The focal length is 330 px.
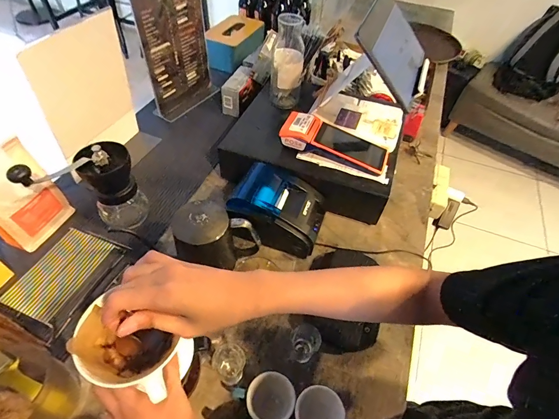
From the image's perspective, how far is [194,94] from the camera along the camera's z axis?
921 mm

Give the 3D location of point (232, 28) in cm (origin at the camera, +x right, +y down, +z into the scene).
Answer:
(-15.6, -59.8, 107.7)

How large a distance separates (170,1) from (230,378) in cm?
77.8

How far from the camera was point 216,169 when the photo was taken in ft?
2.500

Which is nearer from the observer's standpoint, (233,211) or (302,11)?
(233,211)

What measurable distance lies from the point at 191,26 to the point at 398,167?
626mm

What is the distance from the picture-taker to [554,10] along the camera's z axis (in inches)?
57.26

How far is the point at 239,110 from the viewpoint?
2.906 ft

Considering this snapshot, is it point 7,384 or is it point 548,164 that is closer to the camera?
point 7,384

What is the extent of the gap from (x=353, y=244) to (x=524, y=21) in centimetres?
210.6

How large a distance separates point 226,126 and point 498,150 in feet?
5.916

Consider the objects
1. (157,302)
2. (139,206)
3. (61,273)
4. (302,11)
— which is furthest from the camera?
(302,11)

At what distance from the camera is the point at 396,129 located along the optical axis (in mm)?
694

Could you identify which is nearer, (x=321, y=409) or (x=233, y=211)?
(x=321, y=409)

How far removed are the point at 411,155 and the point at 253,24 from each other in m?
0.665

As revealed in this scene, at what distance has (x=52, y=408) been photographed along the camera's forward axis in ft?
1.406

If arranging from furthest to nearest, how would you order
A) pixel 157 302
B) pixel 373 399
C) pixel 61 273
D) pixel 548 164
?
pixel 548 164 → pixel 61 273 → pixel 373 399 → pixel 157 302

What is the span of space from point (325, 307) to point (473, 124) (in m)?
2.037

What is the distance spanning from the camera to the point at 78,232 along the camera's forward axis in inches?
22.77

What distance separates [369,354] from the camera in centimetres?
52.6

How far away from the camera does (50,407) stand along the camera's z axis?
42.7 centimetres

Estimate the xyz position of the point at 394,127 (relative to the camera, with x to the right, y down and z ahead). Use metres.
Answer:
(0.246, -0.176, 0.702)

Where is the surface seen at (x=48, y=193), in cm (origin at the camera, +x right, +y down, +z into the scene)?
(-42.8, -2.9, 60.6)
